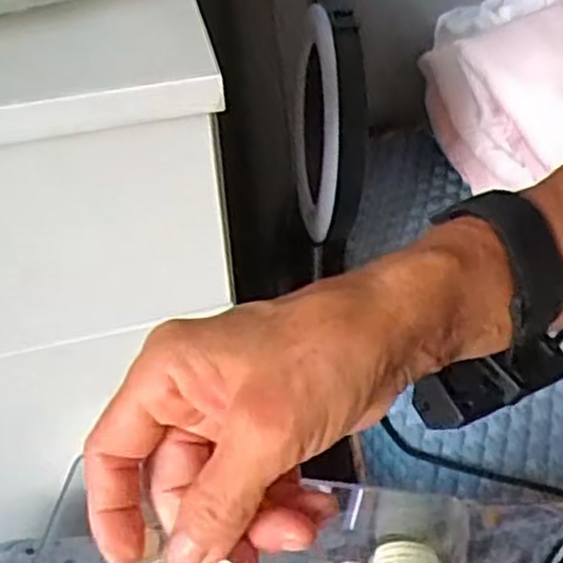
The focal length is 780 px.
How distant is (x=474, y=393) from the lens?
0.329 meters

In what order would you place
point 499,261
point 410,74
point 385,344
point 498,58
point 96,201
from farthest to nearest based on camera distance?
point 410,74 → point 498,58 → point 96,201 → point 499,261 → point 385,344

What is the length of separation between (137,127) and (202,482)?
144mm

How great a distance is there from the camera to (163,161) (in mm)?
336

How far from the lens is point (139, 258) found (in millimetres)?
383

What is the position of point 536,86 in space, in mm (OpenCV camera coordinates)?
(185, -142, 548)

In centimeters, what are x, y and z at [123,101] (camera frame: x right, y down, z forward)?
(-6.1, -7.0, 30.1)

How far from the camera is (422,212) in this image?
2.256 feet

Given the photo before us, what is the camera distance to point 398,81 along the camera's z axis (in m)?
0.738

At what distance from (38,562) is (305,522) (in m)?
0.256

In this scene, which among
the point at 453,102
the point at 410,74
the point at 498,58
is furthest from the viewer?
the point at 410,74

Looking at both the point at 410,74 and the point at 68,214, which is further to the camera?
the point at 410,74

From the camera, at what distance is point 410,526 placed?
0.415m

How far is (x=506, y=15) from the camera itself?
0.616m

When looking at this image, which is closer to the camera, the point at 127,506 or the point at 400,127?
the point at 127,506

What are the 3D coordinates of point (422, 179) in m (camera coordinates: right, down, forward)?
(0.132, -0.096, 0.717)

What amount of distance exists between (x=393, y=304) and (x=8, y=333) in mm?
223

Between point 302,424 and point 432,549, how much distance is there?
206mm

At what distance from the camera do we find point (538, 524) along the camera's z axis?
1.450 feet

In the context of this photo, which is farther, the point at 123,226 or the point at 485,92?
the point at 485,92

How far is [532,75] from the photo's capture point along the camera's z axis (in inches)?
21.63

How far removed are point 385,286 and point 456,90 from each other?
408 millimetres

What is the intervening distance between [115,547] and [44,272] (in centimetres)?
15.4
